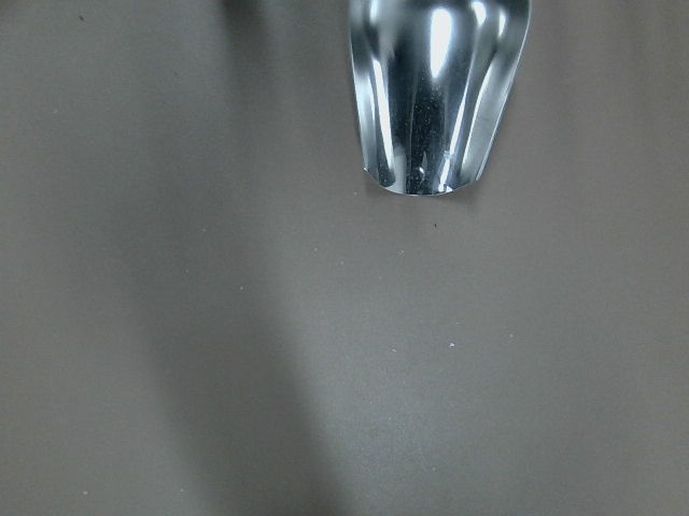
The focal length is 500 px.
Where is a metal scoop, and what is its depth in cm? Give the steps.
Location: (434, 61)
Edges: (356, 97), (506, 97)
Size in pixels = 506 - 356 = 150 px
Real size ≈ 8.6 cm
Depth = focal length * real size / size in pixels = 500 * 8.6 / 150 = 28.7 cm
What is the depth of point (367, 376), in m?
0.329
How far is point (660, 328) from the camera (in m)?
0.327
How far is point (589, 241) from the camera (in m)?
0.319
